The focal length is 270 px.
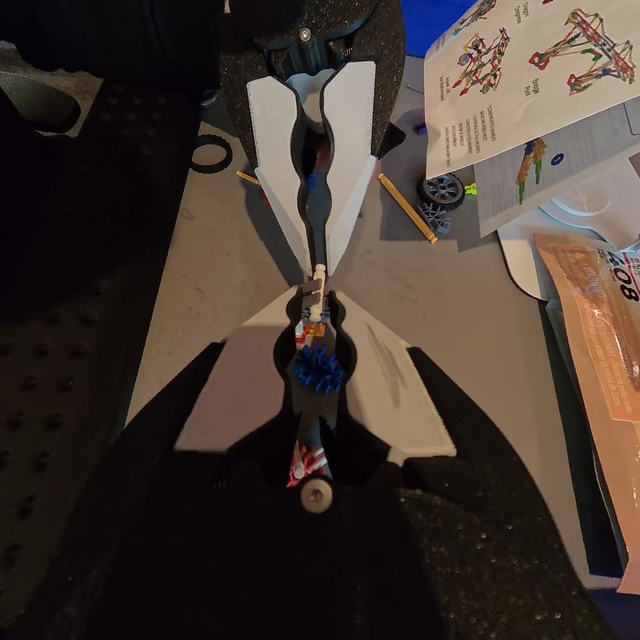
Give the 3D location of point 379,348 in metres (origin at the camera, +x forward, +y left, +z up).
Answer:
(0.094, -0.020, -0.010)

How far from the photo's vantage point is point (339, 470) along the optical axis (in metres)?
0.181

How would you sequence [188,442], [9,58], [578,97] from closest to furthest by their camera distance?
[188,442] → [578,97] → [9,58]

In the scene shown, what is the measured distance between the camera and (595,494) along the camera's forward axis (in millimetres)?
184

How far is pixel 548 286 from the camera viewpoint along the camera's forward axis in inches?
9.25

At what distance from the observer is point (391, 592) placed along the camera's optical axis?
0.132 ft

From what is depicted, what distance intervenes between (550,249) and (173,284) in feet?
1.055

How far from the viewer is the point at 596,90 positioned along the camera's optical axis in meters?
0.123

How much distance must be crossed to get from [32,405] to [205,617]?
0.667 ft

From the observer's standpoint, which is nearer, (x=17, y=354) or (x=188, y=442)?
(x=188, y=442)

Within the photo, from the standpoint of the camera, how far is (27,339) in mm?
178

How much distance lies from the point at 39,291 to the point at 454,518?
0.267 metres

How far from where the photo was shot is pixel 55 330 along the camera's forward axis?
181 millimetres

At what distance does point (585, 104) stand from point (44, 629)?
22.8cm

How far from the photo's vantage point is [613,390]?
0.186 meters

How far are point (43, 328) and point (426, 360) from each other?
237 mm

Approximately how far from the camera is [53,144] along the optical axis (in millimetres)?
269

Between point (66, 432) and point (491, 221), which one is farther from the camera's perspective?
point (491, 221)

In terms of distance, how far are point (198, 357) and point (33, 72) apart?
197.9cm

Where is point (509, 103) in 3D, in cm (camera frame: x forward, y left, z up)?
(14.7, -10.0, 11.5)

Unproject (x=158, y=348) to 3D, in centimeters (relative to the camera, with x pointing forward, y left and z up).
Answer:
(20.2, 12.0, -2.2)

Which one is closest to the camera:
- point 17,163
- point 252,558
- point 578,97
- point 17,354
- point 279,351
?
point 252,558
